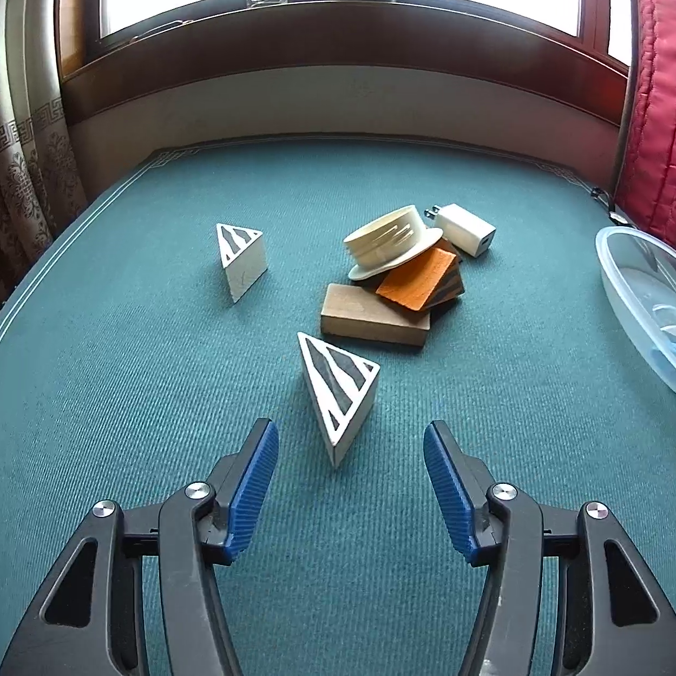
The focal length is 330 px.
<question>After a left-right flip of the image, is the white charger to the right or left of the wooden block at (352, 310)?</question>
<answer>left</answer>
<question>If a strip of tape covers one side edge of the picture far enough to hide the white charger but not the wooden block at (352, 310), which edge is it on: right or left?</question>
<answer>right</answer>
